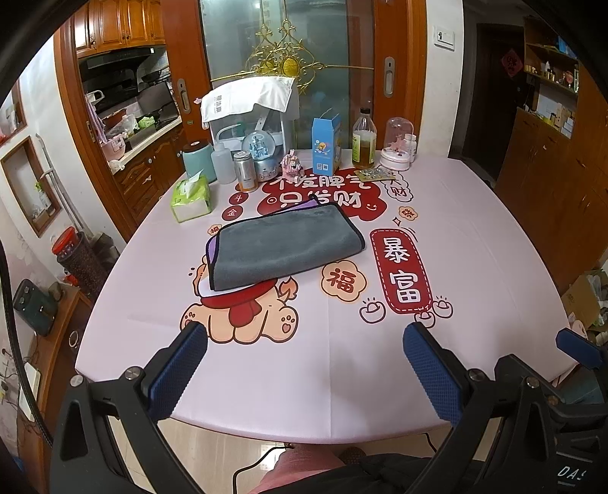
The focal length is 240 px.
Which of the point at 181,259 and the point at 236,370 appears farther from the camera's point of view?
the point at 181,259

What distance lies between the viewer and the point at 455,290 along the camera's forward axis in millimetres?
377

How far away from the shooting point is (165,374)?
0.218 feet

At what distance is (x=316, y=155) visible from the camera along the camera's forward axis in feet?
2.140

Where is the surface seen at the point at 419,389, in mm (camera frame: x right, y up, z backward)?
(170, -205, -265)

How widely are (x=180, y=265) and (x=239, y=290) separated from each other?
0.167 metres

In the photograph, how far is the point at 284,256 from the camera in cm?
44.2

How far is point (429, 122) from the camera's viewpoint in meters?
0.732

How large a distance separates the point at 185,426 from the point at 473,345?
1.171 meters

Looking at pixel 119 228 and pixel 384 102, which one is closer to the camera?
pixel 384 102

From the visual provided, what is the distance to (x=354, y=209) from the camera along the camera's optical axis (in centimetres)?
56.3

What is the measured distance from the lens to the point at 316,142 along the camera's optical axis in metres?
0.620

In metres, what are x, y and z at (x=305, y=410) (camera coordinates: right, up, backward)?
(0.003, -0.221, -0.261)

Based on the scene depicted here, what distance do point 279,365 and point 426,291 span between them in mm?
287

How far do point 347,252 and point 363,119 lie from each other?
0.435m

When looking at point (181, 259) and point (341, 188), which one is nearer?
point (181, 259)

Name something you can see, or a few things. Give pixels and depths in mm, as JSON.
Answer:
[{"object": "green tissue pack", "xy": [191, 198], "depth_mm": 549}, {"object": "cartoon pig", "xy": [243, 315], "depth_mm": 373}, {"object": "snow globe", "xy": [262, 154], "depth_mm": 642}, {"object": "white covered appliance", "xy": [251, 114], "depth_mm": 639}, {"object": "silver can", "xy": [245, 171], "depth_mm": 603}, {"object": "pink printed tablecloth", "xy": [476, 243], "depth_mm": 461}]

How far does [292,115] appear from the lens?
0.736 metres
